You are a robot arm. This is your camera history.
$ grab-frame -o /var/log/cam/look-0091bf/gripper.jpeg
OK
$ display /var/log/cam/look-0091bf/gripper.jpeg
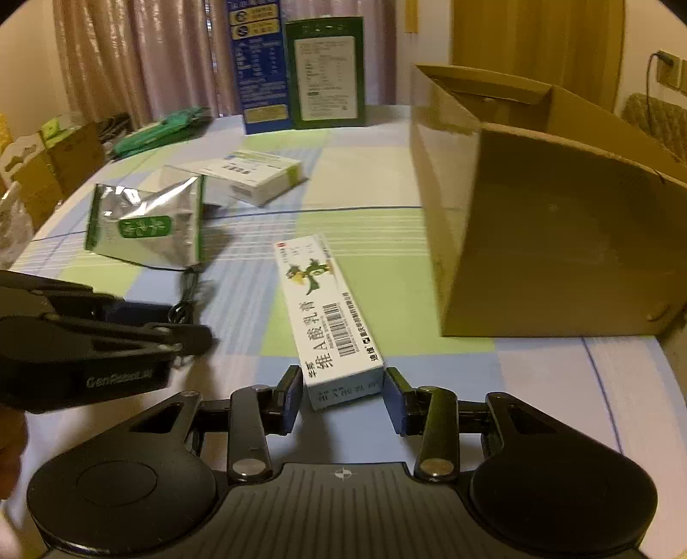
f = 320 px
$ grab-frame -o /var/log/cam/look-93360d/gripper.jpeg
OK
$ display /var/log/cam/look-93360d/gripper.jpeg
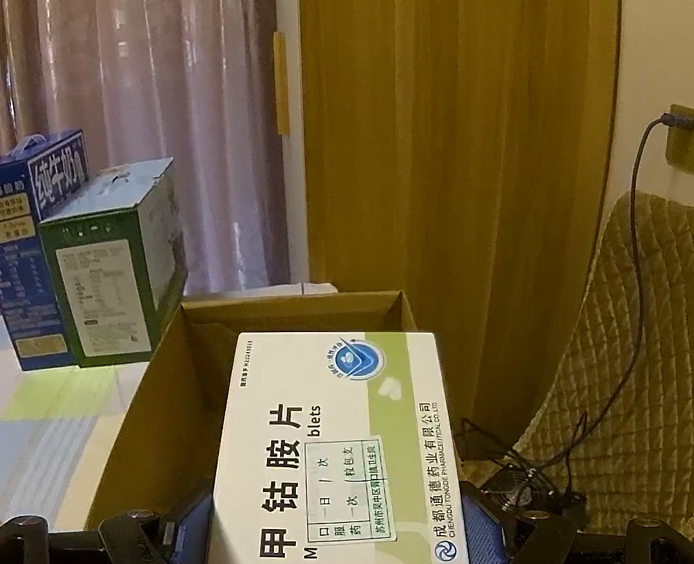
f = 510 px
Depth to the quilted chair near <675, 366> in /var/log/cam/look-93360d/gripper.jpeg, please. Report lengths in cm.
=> Around 55.7 cm
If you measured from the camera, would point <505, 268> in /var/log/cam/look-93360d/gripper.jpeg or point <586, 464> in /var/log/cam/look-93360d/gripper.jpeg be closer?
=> Point <586, 464> in /var/log/cam/look-93360d/gripper.jpeg
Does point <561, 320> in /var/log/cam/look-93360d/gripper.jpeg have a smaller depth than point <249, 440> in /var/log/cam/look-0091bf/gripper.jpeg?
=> No
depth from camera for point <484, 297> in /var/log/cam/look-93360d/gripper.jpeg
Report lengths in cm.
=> Around 85.3 cm
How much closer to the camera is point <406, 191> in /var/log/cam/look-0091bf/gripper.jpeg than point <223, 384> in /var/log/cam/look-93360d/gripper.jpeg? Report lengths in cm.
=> 17.7 cm
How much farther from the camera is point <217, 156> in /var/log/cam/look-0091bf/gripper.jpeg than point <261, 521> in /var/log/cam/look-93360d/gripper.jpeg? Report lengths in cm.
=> 34.0 cm
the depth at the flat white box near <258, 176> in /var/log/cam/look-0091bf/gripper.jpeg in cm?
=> Around 31.7 cm
